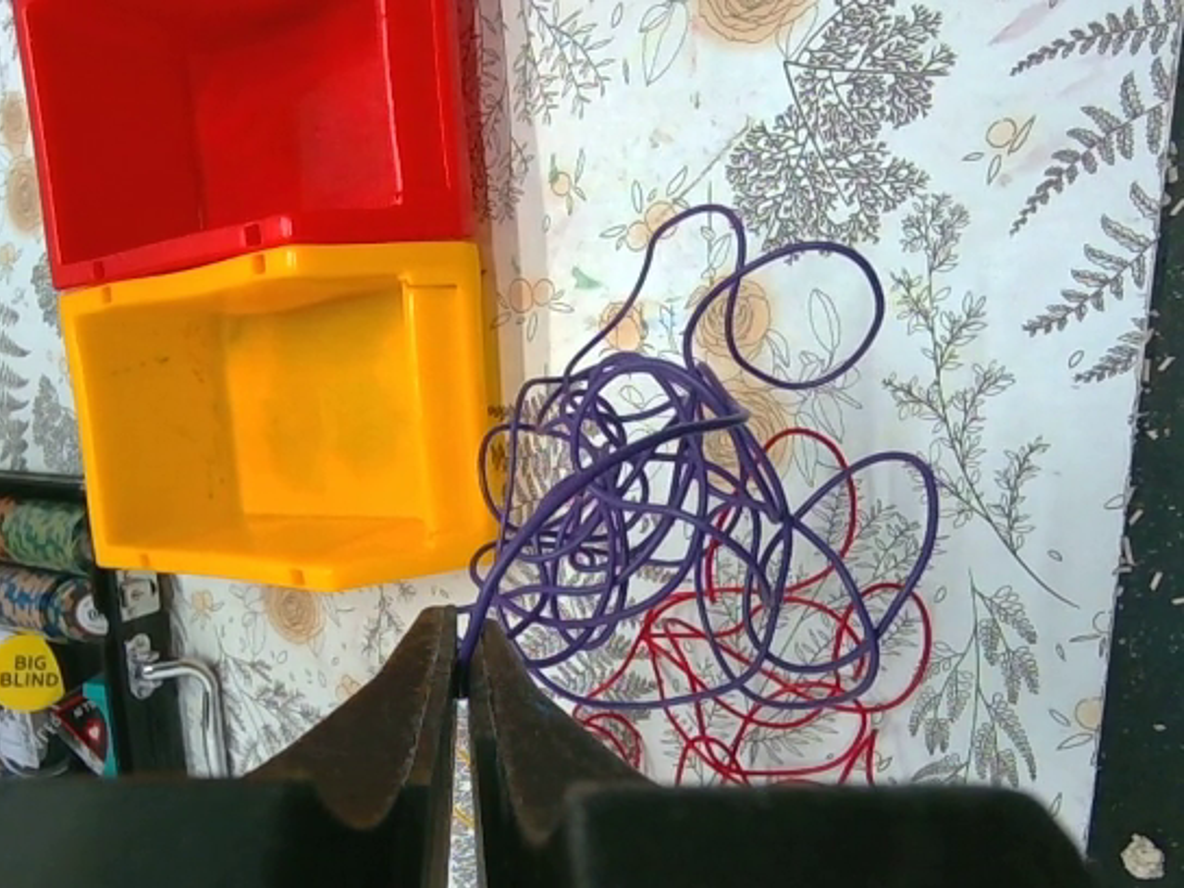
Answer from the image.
Q1. Any idea how wide the yellow bin at (281, 403) is?
A1. 117 mm

Q2. Could you tell me how far apart the glossy red bin at (210, 131) and the yellow bin at (281, 403) really are?
A2. 131 mm

Q3. I want to know how far the yellow bin at (281, 403) is from the camera.
A3. 407 mm

